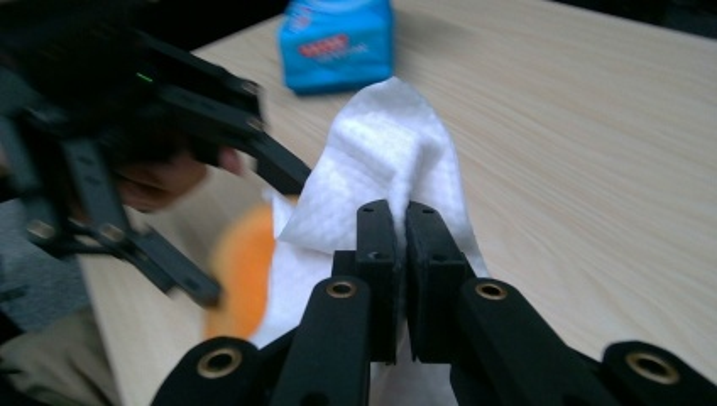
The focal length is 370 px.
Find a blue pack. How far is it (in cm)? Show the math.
Location: (335, 36)
Endpoints: (279, 46), (393, 46)
Size in the image = 393 - 279 = 114 px
True size ≈ 11.0 cm
Depth = focal length * true size / size in the image = 370 * 11.0 / 114 = 35.7 cm
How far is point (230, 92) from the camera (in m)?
0.176
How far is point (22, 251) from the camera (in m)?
1.175
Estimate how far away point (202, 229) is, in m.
0.287
